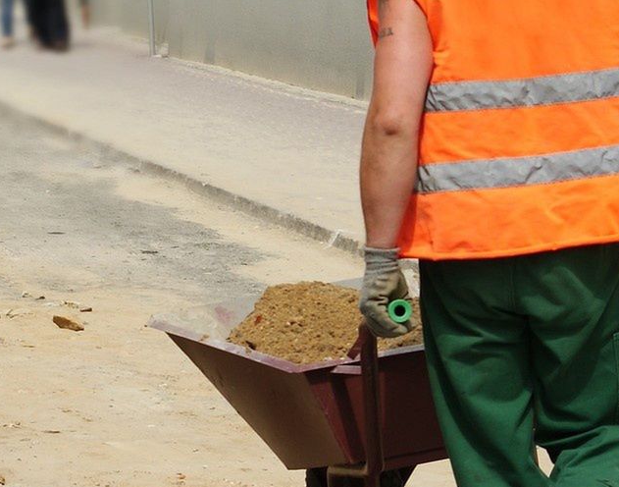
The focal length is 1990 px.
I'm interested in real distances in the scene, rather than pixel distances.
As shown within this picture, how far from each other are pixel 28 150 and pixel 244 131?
5.12 ft

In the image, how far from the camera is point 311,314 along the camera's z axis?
516 centimetres

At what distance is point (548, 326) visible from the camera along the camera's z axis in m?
4.07

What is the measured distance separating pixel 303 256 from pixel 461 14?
6011mm

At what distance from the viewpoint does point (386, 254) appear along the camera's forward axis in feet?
13.3

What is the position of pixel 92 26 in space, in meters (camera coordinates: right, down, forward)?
(-2.62, -2.63, 23.94)

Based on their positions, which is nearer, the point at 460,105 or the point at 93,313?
the point at 460,105

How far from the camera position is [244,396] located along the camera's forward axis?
4.71 metres

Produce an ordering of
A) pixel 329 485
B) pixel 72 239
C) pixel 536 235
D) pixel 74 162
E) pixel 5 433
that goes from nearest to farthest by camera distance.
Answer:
pixel 536 235, pixel 329 485, pixel 5 433, pixel 72 239, pixel 74 162

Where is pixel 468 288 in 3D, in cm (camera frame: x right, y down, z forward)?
(32, 9, 408)

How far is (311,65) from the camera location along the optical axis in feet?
53.0

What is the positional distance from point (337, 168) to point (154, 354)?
506 cm

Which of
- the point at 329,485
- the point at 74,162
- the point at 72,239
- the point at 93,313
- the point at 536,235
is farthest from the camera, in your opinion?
the point at 74,162

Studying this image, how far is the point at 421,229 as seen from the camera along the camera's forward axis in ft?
13.4

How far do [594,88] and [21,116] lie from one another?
12.0 metres

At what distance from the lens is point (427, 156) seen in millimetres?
4081

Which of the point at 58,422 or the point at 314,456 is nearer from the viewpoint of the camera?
the point at 314,456

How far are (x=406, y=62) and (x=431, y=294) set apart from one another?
0.50 meters

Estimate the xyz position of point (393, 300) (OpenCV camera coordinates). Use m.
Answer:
(0.17, 0.12, 4.06)

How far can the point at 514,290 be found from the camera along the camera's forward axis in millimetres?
4051

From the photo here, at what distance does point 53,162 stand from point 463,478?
959 centimetres

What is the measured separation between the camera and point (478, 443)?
4.14 metres

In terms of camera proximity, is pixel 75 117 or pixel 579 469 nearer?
pixel 579 469
